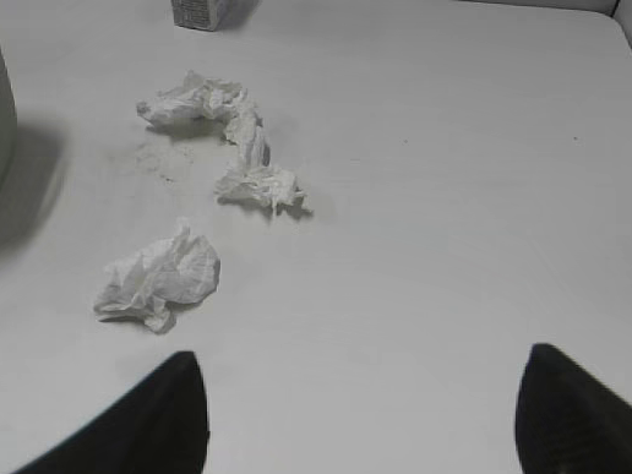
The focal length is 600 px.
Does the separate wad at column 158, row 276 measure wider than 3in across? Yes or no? no
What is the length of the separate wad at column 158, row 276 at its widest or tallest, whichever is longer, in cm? 7.8cm
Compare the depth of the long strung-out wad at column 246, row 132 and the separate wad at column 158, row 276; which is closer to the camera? the separate wad
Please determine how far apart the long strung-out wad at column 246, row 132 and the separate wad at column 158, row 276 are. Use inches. 5.9in
